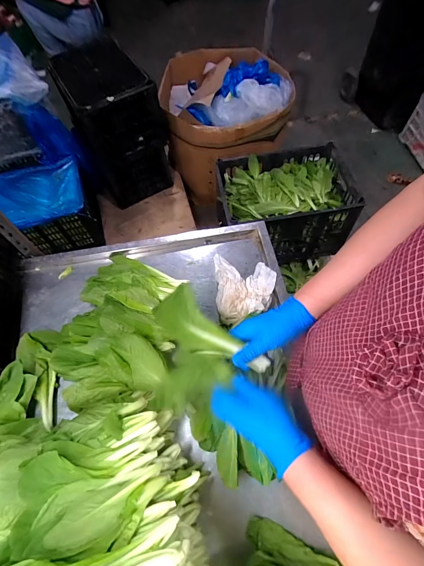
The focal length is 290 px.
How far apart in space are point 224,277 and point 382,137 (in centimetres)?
171.9

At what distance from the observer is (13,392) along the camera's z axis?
1.550 feet

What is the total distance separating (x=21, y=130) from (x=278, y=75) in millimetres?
1059

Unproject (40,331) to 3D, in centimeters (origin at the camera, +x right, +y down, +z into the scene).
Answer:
(-34.3, 9.9, 55.4)

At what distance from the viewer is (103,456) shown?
0.375 metres

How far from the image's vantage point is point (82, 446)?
383 millimetres

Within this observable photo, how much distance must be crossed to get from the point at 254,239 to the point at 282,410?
0.399 metres

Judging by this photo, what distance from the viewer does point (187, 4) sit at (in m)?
1.799

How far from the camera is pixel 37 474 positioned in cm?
34.3

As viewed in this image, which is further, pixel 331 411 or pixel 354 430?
pixel 331 411

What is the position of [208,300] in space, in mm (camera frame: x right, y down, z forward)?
(-8, 39, 598)

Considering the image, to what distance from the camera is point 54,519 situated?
31.8 centimetres

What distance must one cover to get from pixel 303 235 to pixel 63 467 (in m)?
0.982

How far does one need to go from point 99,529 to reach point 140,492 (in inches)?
2.12

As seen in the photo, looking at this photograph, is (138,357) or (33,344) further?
(33,344)

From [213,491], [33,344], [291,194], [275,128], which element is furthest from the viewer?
[275,128]

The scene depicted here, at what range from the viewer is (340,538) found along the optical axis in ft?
0.871

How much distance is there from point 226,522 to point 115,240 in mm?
1229

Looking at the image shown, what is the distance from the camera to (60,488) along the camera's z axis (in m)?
0.337

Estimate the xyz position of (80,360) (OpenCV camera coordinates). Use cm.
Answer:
(-23.6, 14.0, 49.5)

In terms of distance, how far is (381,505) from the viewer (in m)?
0.207

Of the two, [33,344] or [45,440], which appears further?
[33,344]

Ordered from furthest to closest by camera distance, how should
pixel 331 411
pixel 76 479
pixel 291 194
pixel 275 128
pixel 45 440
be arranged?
pixel 275 128, pixel 291 194, pixel 45 440, pixel 76 479, pixel 331 411
